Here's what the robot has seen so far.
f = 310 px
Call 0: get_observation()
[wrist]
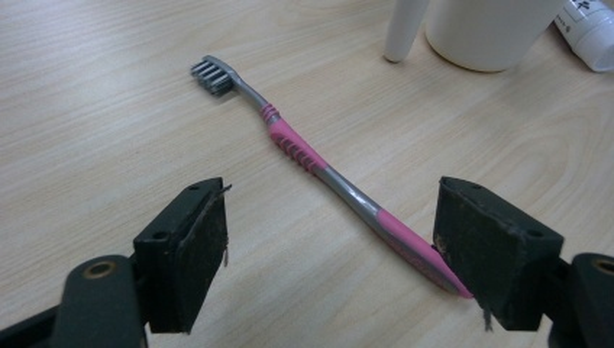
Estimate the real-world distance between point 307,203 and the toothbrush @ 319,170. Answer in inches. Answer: About 0.7 inches.
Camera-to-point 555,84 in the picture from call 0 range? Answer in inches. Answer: It's 8.4 inches away.
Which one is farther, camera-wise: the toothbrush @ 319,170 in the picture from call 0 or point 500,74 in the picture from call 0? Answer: It's point 500,74 in the picture from call 0.
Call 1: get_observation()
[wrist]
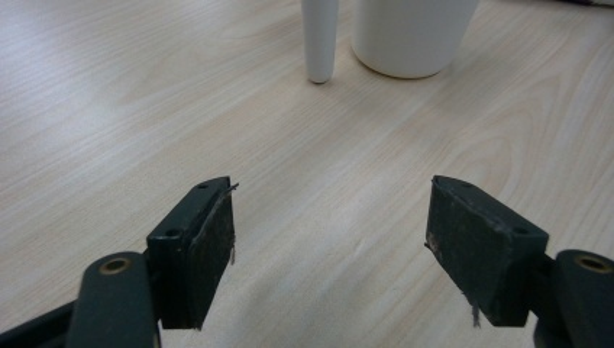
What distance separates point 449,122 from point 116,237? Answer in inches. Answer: Close to 7.1 inches.
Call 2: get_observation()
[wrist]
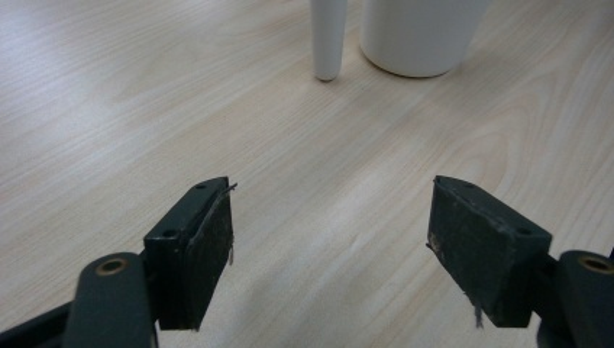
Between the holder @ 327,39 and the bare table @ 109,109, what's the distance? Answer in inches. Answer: I get 5.3 inches.
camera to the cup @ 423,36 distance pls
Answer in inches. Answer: 7.1 inches, roughly.
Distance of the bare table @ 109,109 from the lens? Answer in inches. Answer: 7.3 inches.
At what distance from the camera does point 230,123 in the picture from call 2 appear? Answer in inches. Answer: Maybe 7.0 inches.
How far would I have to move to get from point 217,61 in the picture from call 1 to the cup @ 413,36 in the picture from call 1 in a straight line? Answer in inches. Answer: Estimated: 5.1 inches.
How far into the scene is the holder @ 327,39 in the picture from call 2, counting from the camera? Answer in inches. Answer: About 6.9 inches.
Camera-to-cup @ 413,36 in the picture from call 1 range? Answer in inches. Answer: It's roughly 7.0 inches from the lens.
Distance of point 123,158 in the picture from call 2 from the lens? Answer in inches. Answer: Its depth is about 6.4 inches.
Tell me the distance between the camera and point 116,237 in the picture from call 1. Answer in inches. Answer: Its depth is about 5.4 inches.
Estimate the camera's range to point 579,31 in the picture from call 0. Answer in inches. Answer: About 8.7 inches.
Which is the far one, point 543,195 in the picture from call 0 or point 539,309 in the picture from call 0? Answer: That would be point 543,195 in the picture from call 0.
